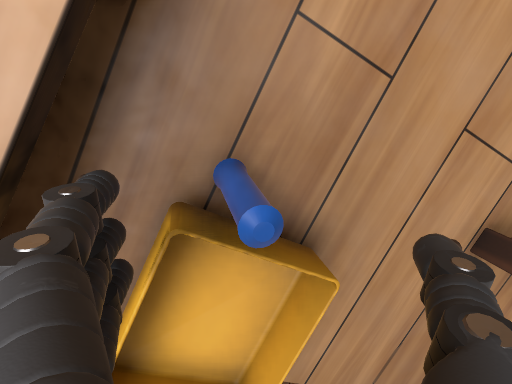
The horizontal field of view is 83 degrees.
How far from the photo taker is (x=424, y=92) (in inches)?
9.18

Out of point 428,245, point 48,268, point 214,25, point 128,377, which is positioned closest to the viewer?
point 48,268

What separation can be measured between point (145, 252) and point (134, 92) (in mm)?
115

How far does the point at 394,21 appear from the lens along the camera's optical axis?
209mm

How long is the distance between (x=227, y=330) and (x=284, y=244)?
101mm

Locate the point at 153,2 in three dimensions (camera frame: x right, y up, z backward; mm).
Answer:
(-61, 112, -171)

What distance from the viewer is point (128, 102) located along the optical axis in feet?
0.607

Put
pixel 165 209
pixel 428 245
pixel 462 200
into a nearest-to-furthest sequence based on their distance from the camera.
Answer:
pixel 428 245
pixel 165 209
pixel 462 200

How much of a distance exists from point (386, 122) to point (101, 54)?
0.684ft

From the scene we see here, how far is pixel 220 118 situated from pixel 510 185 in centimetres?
29.6

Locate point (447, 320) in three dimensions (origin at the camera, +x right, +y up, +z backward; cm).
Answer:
(5.3, -3.6, -8.1)

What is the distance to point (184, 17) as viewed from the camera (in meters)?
0.177

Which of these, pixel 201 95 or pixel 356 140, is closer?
pixel 201 95

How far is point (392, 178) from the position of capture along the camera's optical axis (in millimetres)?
252

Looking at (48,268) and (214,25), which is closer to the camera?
(48,268)

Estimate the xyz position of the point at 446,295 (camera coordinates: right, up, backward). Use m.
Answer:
(0.062, -0.034, -0.094)

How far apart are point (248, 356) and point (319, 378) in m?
0.097

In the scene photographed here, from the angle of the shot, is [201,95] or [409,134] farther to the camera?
[409,134]

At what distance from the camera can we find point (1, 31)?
0.096 metres

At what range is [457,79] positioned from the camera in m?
0.236

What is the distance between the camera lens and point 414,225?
10.86 inches

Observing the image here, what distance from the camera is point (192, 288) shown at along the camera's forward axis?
0.236 m

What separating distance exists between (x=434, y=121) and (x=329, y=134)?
9.6 cm
